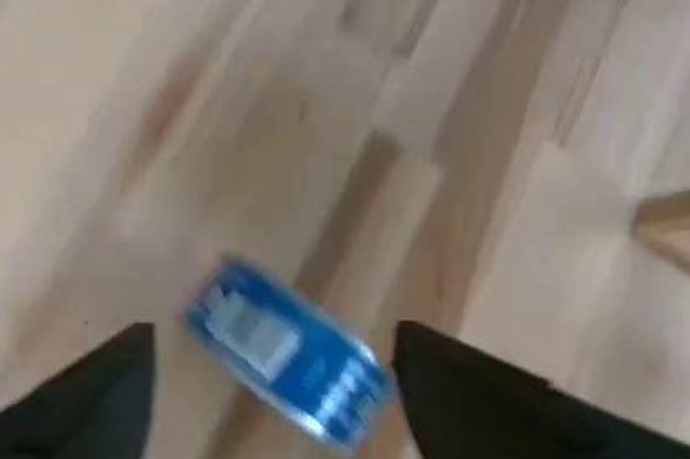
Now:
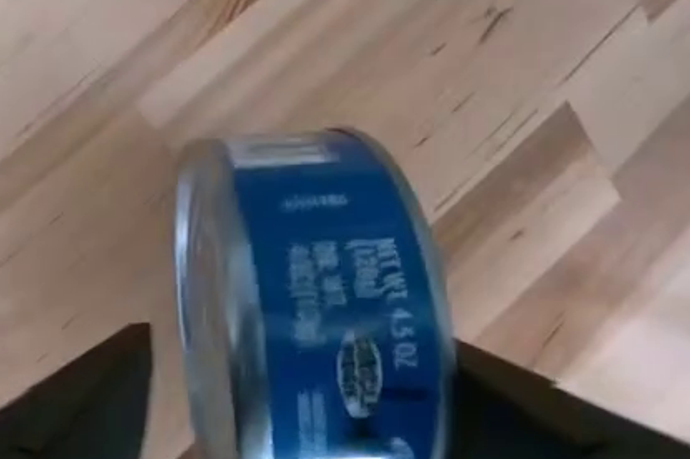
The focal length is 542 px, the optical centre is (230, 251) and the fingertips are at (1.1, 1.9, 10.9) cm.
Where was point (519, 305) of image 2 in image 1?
[398, 281]
